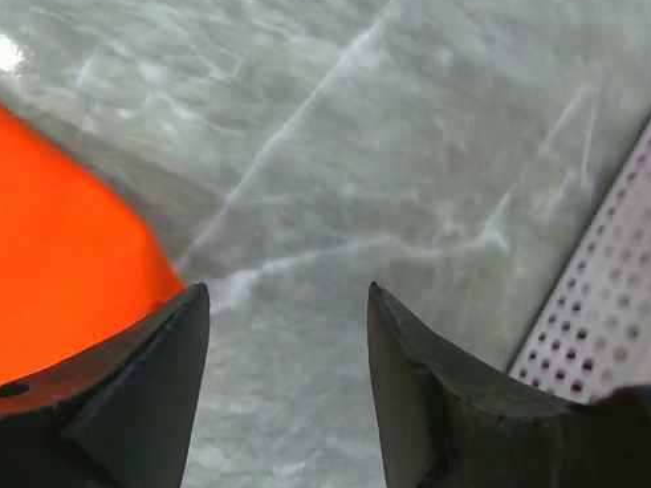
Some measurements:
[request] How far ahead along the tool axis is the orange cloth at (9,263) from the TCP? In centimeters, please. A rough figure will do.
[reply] approx. 3 centimeters
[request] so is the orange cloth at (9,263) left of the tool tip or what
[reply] yes
